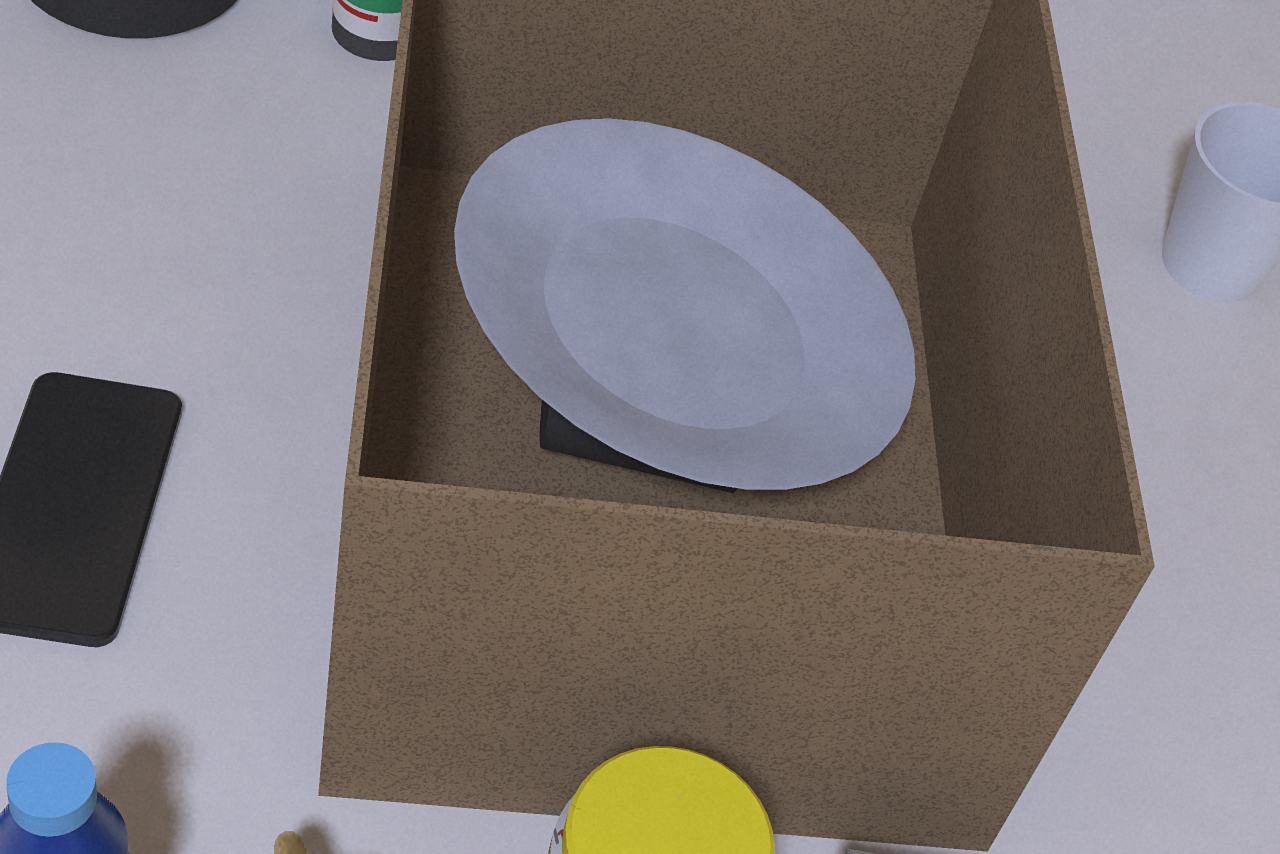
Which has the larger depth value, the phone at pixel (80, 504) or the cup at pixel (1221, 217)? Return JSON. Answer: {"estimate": "cup"}
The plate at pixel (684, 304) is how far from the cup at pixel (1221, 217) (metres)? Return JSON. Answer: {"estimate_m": 0.337}
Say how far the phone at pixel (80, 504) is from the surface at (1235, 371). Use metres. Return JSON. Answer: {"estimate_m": 0.625}
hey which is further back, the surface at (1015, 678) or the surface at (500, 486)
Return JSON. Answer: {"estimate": "surface at (500, 486)"}
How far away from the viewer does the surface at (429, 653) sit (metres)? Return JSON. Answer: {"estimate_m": 0.832}
